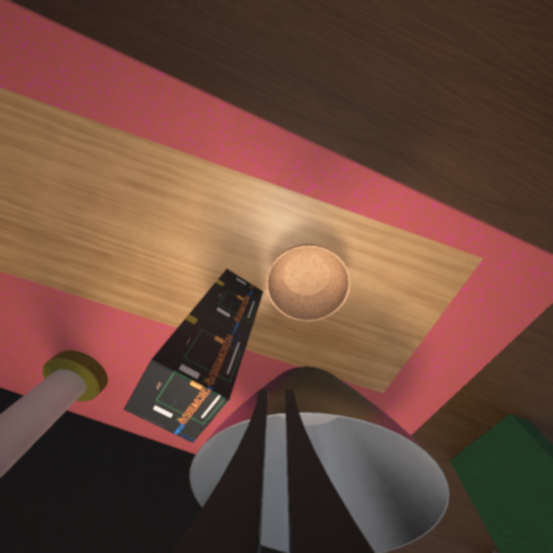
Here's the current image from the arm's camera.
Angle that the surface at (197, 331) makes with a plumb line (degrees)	0
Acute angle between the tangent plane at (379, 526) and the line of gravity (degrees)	24
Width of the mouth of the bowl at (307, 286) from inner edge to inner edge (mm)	84
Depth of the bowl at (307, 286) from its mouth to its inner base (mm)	31
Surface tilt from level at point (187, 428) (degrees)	0
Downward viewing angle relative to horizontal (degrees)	67
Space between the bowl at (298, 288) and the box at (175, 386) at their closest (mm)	14
